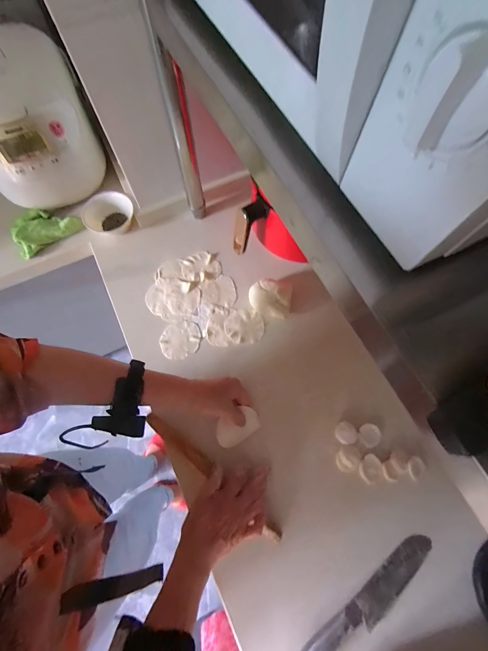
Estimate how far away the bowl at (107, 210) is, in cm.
67.3
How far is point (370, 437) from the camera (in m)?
0.522
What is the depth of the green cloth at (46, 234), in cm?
66.7
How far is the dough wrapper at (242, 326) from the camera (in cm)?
60.0
